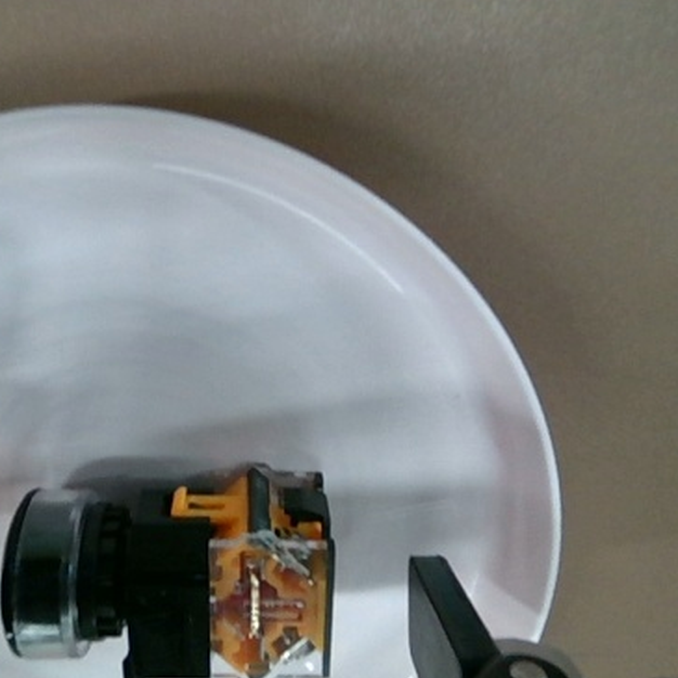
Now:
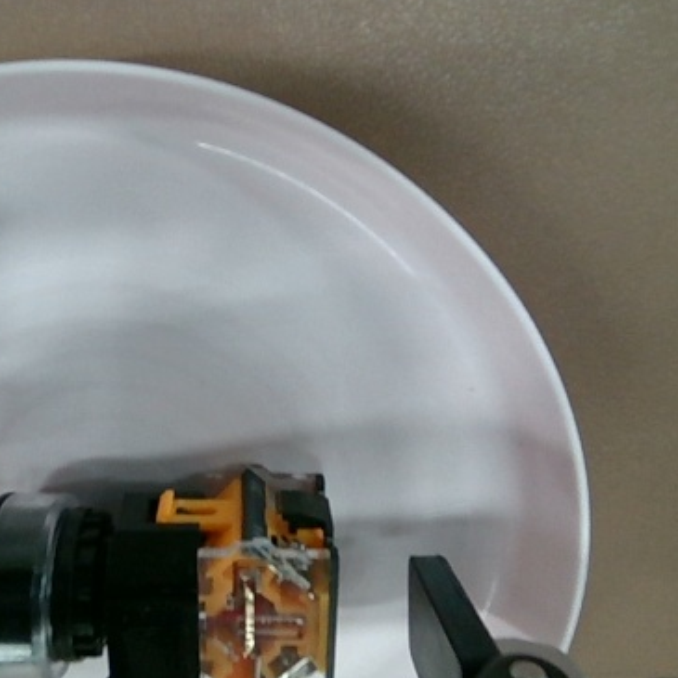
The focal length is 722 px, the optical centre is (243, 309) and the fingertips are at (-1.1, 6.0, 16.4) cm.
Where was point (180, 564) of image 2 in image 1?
[192, 554]
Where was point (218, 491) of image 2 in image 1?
[226, 487]
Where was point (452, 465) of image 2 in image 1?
[438, 461]
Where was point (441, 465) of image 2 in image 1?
[428, 461]
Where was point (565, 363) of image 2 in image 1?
[542, 374]
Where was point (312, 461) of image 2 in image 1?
[312, 460]
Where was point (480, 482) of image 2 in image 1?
[463, 477]
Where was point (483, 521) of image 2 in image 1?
[466, 511]
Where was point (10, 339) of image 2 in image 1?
[37, 349]
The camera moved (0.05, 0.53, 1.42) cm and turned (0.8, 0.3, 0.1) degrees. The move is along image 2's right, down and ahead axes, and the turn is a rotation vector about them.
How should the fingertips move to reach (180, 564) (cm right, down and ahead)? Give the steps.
In image 1: (192, 554)
Lens distortion: small
With the camera's turn undone = (192, 554) rotated by (-0.8, -0.3, -0.1) degrees = (188, 565)
Disparity in x = 188 - 180 = 8 px, too small to triangulate
Depth ≈ 13.1 cm
Right of the camera = (x - centre x) * depth / focal length = (180 - 243) * 13.1 / 722 = -1.1 cm
Down from the camera = (y - centre y) * depth / focal length = (564 - 309) * 13.1 / 722 = 4.6 cm
From the fingertips = (right, down, depth) - fingertips = (-1.1, 4.6, 13.1) - (-1.1, 6.0, 16.4) = (0.0, -1.4, -3.3) cm
Between the fingers? maybe
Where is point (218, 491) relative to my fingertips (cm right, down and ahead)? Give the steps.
In image 1: (226, 487)
Lens distortion: small
With the camera's turn undone = (226, 487) rotated by (-0.8, -0.3, -0.1) degrees = (222, 498)
Disparity in y = 498 - 491 = 7 px, too small to triangulate
Depth ≈ 15.5 cm
Right of the camera = (x - centre x) * depth / focal length = (218 - 243) * 15.5 / 722 = -0.5 cm
Down from the camera = (y - centre y) * depth / focal length = (491 - 309) * 15.5 / 722 = 3.9 cm
From the fingertips = (right, down, depth) - fingertips = (-0.5, 3.9, 15.5) - (-1.1, 6.0, 16.4) = (0.6, -2.1, -0.9) cm
Between the fingers? no
